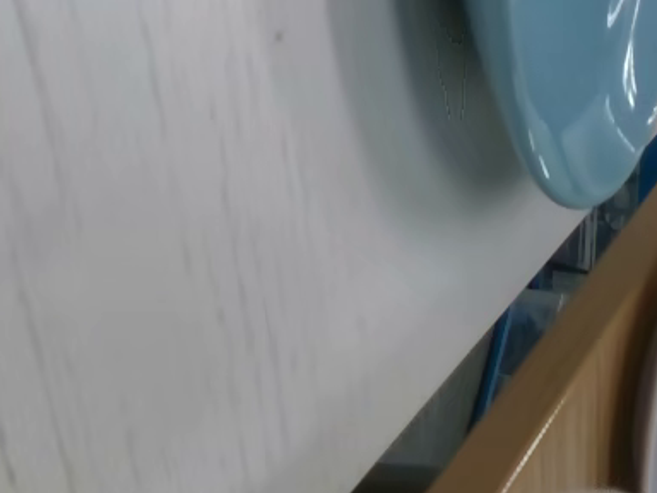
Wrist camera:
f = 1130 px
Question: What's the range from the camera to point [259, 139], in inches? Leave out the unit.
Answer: 9.6

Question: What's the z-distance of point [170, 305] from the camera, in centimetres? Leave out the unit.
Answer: 22.3

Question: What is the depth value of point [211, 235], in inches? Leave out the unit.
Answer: 9.2

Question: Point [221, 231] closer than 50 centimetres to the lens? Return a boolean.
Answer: true

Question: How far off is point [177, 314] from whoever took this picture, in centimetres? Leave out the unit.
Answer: 22.6

